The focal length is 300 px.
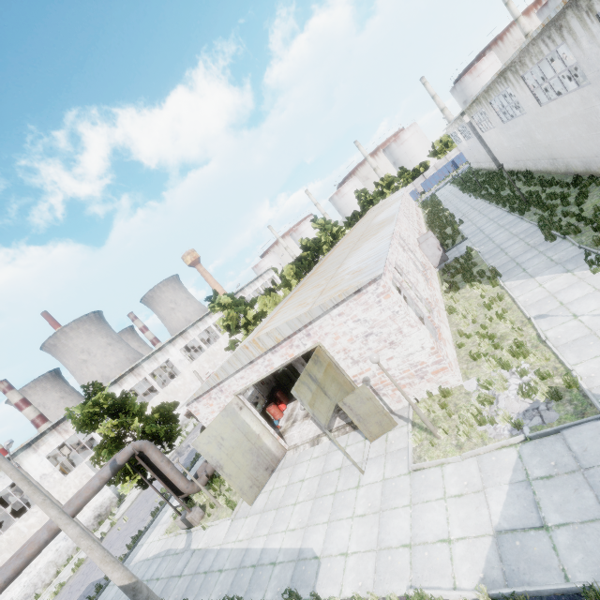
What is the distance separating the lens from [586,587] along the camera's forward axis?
4809 millimetres

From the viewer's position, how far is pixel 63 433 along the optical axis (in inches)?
1128

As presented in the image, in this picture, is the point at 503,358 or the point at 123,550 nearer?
the point at 503,358

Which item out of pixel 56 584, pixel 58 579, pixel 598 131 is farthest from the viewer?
pixel 58 579

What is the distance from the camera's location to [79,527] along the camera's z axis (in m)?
9.95

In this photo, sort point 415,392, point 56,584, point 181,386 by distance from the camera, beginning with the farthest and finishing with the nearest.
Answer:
point 181,386 → point 56,584 → point 415,392

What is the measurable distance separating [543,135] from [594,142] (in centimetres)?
539

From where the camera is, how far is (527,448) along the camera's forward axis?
7324 mm

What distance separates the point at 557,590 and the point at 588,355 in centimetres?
587

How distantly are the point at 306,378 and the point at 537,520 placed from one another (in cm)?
661

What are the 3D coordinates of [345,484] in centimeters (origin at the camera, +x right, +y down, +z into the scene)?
(160, 647, 1054)

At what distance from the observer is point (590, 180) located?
16438 mm

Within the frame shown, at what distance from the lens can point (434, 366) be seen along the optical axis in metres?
10.7

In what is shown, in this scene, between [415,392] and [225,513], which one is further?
[225,513]

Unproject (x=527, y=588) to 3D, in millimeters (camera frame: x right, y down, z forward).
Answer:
(3976, 5041, 5246)

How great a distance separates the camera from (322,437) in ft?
45.4

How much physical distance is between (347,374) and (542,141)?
21.2 m

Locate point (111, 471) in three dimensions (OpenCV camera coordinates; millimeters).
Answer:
(-8747, 7922, 13891)

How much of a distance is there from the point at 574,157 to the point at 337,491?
73.2 feet

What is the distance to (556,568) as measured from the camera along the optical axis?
5309 millimetres

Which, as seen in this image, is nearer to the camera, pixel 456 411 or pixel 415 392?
pixel 456 411

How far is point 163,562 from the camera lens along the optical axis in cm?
1454

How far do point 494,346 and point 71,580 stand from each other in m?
30.9
